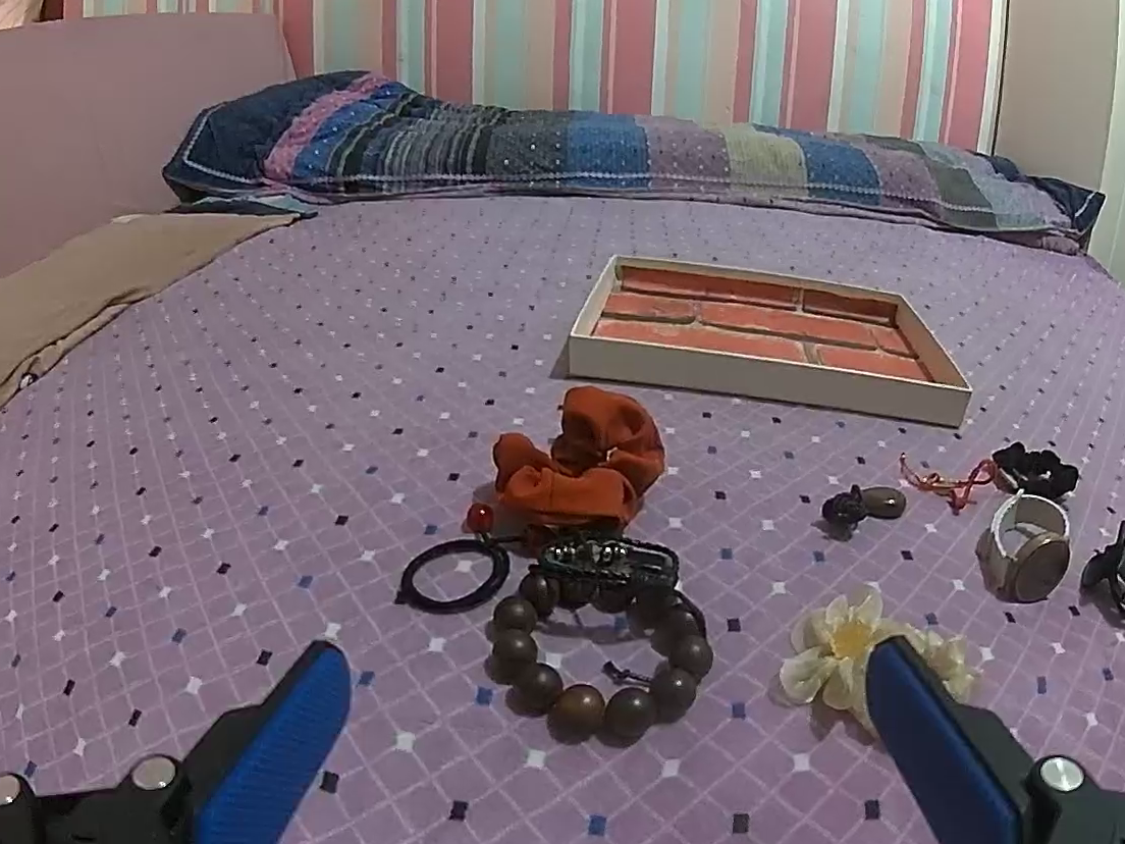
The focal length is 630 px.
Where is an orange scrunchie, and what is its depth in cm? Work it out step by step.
Position in the image: (604, 457)
Opposite edges: (493, 454), (664, 457)
Apparent size = √((664 - 493)² + (457 - 454)²) = 171 px
Physical size ≈ 9.5 cm
Depth = focal length · physical size / apparent size = 630 · 9.5 / 171 = 35.0 cm
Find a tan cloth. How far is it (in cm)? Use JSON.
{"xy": [141, 255], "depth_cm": 75.7}
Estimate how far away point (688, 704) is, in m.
0.239
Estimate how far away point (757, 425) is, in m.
0.446
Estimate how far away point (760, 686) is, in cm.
25.4
